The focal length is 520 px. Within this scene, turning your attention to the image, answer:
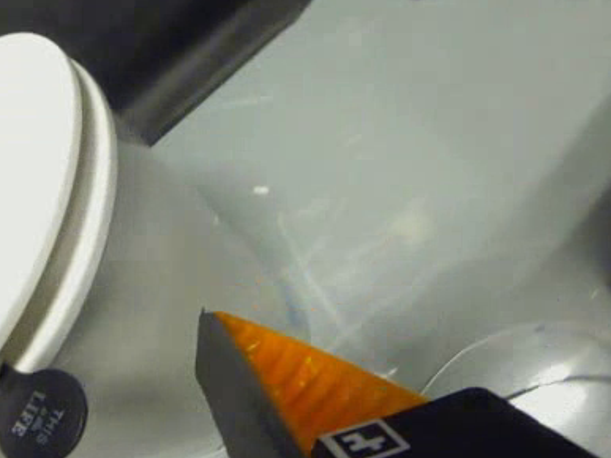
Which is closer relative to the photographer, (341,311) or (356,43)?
(341,311)

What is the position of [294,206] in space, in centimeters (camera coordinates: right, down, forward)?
(-1.4, -3.3, 66.2)

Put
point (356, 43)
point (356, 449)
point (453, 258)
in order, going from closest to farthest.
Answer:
point (356, 449)
point (453, 258)
point (356, 43)

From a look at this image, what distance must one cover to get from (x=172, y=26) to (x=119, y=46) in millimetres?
97

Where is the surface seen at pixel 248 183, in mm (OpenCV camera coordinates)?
(-78, -70, 701)

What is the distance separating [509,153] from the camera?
59.9 cm

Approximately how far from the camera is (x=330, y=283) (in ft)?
1.976

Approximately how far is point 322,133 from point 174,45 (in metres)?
0.300

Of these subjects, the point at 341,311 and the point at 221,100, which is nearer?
the point at 341,311

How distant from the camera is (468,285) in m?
0.551

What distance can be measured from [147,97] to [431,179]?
474 mm

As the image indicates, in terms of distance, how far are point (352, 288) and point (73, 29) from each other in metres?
0.552

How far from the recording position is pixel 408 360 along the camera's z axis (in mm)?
538

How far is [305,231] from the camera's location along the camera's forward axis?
2.102 ft

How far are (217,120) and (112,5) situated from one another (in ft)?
0.837

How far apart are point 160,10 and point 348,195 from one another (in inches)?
16.67

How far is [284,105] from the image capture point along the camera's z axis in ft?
2.412

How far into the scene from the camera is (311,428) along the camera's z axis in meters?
0.104

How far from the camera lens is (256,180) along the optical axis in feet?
2.295

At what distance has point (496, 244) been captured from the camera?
559 millimetres

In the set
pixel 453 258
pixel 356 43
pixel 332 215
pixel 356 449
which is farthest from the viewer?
pixel 356 43

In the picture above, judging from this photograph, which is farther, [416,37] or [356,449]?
[416,37]

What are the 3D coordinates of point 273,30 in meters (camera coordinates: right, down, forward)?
(-0.036, -0.369, 0.807)
